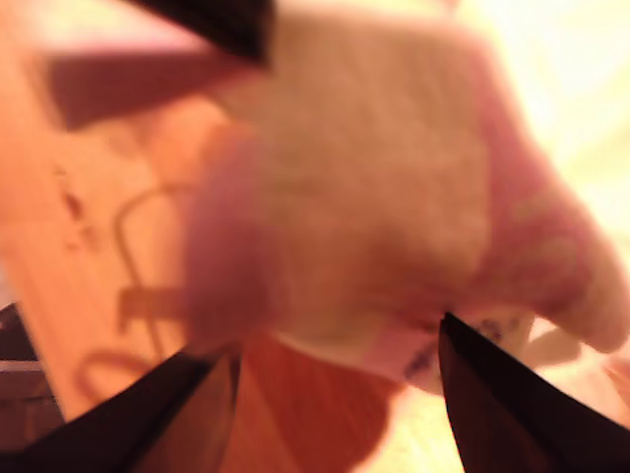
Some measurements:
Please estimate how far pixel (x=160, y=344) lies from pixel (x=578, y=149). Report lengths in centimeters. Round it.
22 cm
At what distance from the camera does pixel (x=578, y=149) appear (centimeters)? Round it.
28 cm
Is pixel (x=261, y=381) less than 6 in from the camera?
No
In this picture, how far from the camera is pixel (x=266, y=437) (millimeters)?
282 mm
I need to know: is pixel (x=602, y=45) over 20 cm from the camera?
Yes
